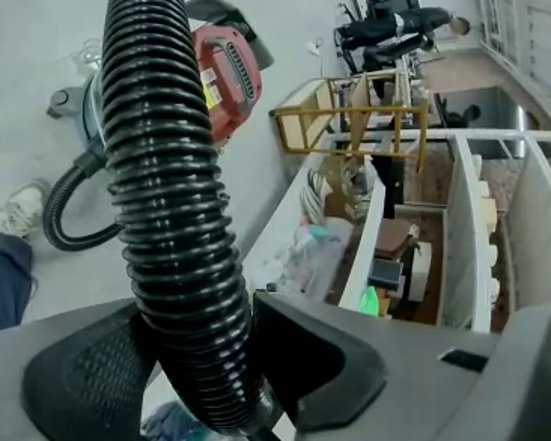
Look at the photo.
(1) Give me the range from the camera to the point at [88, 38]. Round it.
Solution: 38 cm, roughly.
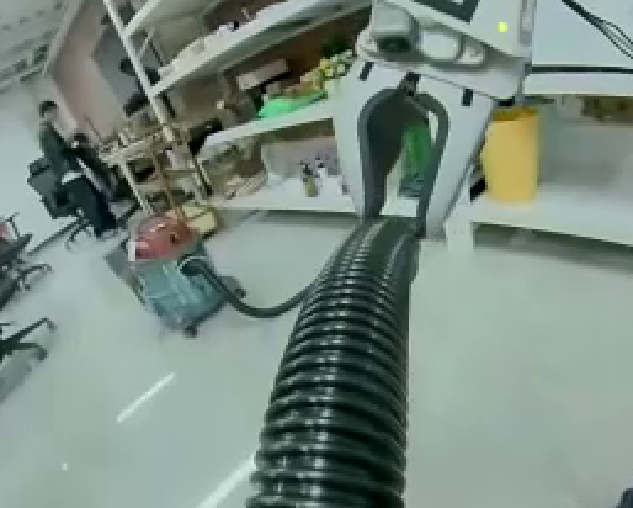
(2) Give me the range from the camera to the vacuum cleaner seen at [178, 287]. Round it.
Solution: 144 cm, roughly.
